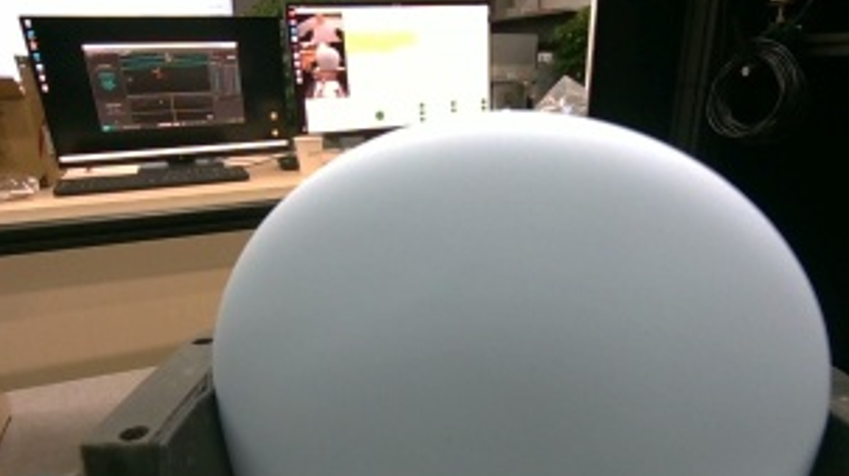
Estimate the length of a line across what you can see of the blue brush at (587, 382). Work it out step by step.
Real size ≈ 7.5 cm
Opposite edges: (217, 382), (830, 382)
Size in the image = 830 - 217 = 613 px
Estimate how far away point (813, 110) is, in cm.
108.7
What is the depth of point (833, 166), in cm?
107.6
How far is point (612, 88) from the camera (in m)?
1.29
